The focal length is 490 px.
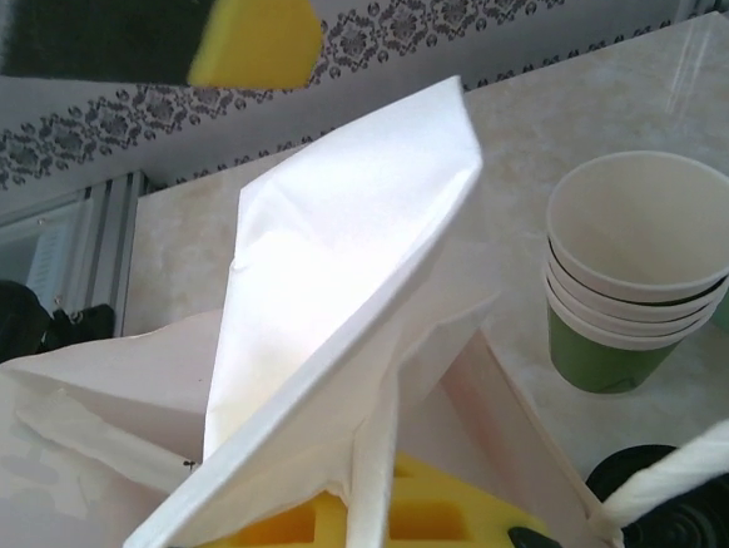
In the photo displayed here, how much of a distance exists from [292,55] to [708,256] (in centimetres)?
23.4

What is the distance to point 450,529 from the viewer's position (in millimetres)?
70

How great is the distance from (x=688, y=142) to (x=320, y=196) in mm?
499

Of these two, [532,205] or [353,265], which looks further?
[532,205]

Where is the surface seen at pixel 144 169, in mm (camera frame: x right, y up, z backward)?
(-285, 134, -631)

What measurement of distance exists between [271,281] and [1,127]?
63.3cm

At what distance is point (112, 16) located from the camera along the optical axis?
3.51 inches

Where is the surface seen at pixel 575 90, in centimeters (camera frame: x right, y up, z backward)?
(22.7, 19.7, -53.9)

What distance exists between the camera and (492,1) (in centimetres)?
56.5

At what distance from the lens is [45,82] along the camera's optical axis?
0.522 m

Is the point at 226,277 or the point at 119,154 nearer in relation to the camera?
the point at 226,277

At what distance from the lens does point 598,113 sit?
0.511 m

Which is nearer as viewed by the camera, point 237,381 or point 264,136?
point 237,381

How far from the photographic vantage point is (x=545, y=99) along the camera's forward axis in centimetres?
54.1

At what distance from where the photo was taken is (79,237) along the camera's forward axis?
0.573 m

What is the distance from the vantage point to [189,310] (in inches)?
18.52

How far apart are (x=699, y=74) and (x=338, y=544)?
61.6cm

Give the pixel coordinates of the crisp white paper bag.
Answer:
(326,345)
